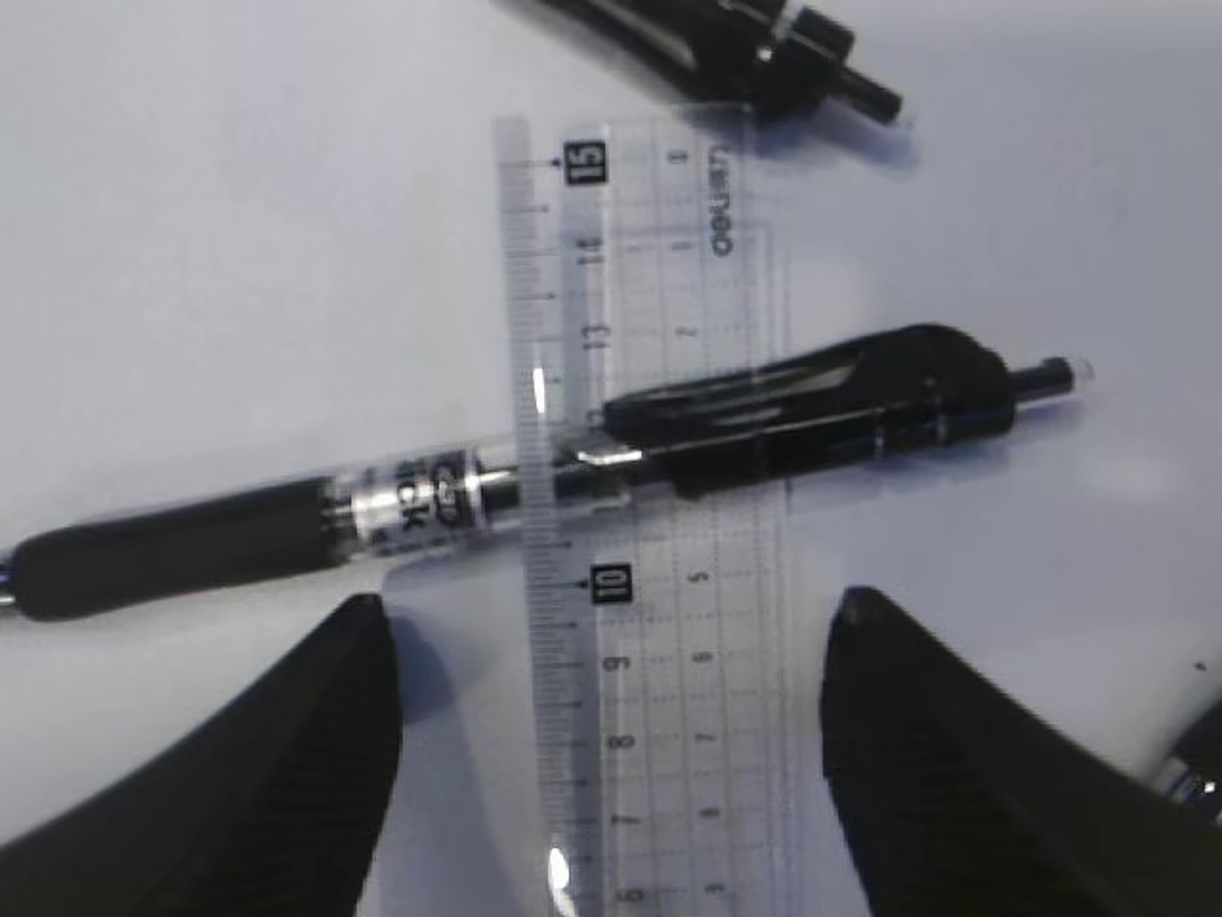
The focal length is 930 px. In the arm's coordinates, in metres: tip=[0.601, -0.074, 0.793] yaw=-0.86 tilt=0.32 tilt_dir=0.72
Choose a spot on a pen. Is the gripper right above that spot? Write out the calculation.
Pen: at (919, 386)
Spot straight below the gripper: (604, 611)
Gap right in the image ≈ 0.040 m
Gap up in the image ≈ 0.031 m
Image right, in the arm's axes = (cos(yaw), sin(yaw)) = (cos(-0.86), sin(-0.86)) = (0.652, -0.758)
Image up, in the arm's axes = (-sin(yaw), cos(yaw)) = (0.758, 0.652)
Move = gap right * image right + gap up * image up = 0.040 * (0.652, -0.758) + 0.031 * (0.758, 0.652) = (0.050, -0.010) m
Target = tip + move = (0.601, -0.074) + (0.050, -0.010) = (0.651, -0.084) m
Distance to move = sqrt(0.050^2 + (-0.010)^2) = 0.051 m
Lined up (within 0.02 m)? 0.051 >= 0.02, so no
